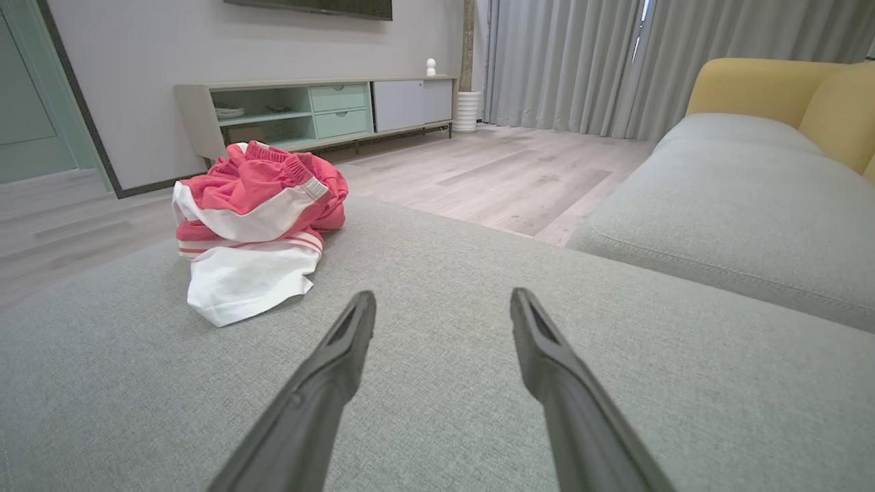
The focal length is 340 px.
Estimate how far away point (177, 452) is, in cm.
18.9
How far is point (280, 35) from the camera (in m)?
2.006
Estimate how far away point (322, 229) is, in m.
0.407
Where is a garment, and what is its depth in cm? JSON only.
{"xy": [256, 209], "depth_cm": 28.8}
